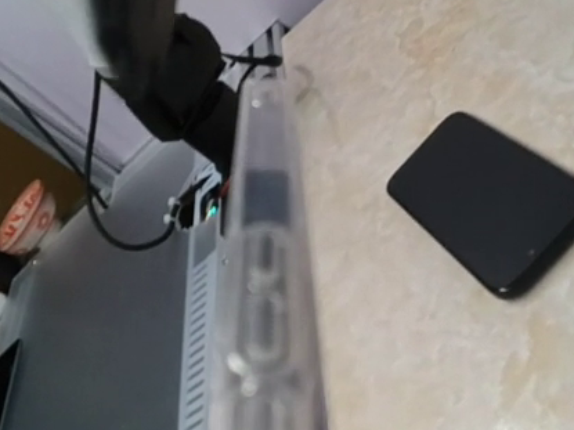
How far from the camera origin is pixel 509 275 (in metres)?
0.335

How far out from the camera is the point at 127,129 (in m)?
0.872

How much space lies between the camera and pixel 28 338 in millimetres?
808

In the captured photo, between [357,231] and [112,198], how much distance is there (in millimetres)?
476

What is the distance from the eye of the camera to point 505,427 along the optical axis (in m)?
0.300

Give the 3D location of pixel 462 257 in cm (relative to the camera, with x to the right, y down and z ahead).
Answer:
(9.3, 2.2, 36.6)

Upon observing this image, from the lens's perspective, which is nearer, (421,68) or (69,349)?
(421,68)

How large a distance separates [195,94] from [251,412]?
52.5 cm

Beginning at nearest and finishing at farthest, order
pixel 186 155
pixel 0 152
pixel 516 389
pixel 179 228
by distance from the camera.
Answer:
pixel 516 389
pixel 179 228
pixel 186 155
pixel 0 152

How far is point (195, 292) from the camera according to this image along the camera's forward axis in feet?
1.863

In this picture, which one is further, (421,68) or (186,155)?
(186,155)

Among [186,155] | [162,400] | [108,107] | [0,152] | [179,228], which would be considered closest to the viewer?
[162,400]

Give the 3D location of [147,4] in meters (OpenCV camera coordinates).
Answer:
(-0.023, -0.034, 0.112)

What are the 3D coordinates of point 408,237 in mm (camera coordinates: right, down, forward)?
(73, 13, 421)

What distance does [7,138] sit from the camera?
1.572 metres

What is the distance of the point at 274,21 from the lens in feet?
2.610

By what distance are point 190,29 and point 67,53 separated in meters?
0.297

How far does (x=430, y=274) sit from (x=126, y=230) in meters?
0.454

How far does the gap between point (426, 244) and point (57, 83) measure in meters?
0.575

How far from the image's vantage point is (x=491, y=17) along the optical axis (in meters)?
0.487

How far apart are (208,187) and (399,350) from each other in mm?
339

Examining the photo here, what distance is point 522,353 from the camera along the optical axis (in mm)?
316

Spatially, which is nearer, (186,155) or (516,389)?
(516,389)
